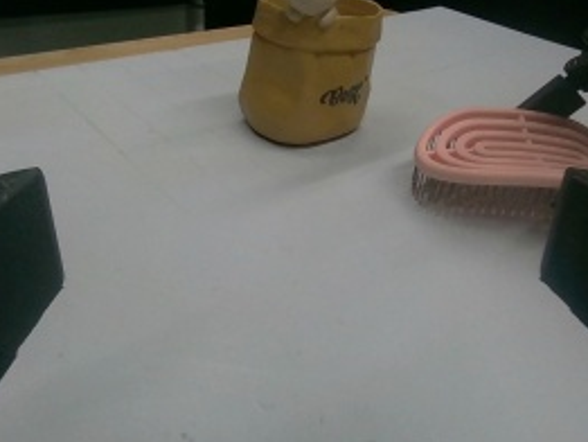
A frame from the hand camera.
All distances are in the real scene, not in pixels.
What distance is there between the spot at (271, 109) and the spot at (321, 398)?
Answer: Roughly 0.181 metres.
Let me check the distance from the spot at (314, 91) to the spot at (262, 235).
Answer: I get 0.100 metres.
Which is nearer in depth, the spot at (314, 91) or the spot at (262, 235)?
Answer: the spot at (262, 235)
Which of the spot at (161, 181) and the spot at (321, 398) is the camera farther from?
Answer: the spot at (161, 181)
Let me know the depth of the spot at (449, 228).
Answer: 0.252 metres, roughly.
